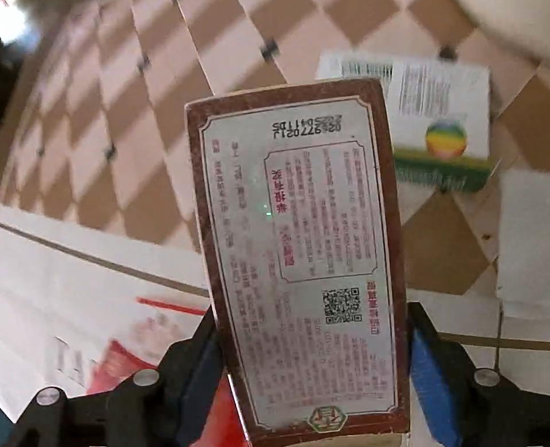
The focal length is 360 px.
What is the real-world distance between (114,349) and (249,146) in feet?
0.545

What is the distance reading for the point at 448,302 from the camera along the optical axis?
0.453 ft

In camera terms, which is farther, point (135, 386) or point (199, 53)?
point (199, 53)

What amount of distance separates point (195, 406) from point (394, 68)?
0.156 metres

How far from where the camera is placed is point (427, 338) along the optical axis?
0.295ft

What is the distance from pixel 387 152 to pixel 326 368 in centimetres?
6.6

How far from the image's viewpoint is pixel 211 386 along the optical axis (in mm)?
91

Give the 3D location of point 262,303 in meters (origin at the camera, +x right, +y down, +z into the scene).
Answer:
(-0.004, 0.023, 0.100)

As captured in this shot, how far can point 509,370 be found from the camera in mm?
123

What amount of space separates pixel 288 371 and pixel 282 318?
18 mm

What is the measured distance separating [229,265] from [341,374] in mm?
47

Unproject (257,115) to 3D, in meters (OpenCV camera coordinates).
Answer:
(-0.005, -0.030, 0.095)

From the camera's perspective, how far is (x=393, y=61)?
0.148m

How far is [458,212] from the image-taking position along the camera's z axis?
0.468 feet

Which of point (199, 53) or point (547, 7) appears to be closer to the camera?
point (547, 7)

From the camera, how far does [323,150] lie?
3.69 inches

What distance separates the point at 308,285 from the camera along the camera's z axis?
9.8cm

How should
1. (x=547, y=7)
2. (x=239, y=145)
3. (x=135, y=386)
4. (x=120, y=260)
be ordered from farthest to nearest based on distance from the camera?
(x=120, y=260) > (x=547, y=7) > (x=239, y=145) > (x=135, y=386)

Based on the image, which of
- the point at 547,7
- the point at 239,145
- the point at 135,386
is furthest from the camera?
the point at 547,7

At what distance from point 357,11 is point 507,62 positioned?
0.088 meters

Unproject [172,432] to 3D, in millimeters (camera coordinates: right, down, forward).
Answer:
(-24, 46, 66)

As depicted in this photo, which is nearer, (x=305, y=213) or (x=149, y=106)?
(x=305, y=213)

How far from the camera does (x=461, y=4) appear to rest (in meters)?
0.151
